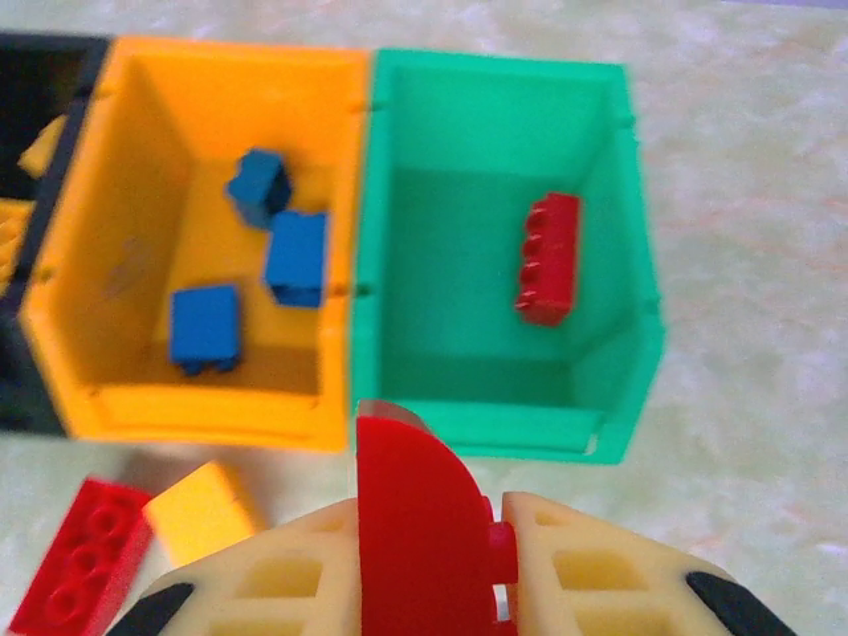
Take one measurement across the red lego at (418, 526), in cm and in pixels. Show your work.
Actual size ≈ 2.2 cm
Edge pixels: (359, 526), (510, 526)
Apparent size = 510 - 359 = 151 px
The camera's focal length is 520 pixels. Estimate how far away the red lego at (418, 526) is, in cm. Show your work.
Depth = focal length * actual size / apparent size = 520 * 2.2 / 151 = 7.6 cm
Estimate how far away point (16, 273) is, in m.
0.20
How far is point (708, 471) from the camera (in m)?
0.26
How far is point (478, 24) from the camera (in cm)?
35.3
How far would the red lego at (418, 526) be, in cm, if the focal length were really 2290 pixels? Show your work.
Depth = focal length * actual size / apparent size = 2290 * 2.2 / 151 = 33.4 cm
